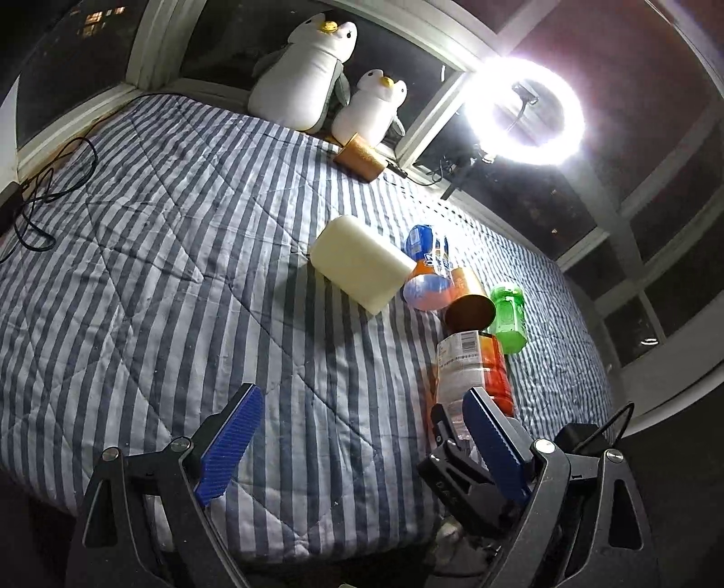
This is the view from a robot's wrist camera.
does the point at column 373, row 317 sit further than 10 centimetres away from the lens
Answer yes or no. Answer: yes
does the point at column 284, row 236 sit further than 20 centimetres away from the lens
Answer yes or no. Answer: yes
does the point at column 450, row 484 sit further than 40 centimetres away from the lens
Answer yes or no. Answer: no
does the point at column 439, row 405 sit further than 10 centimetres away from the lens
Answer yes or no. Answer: yes
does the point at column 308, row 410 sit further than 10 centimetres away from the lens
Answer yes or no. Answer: yes
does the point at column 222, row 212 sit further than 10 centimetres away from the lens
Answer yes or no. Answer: yes
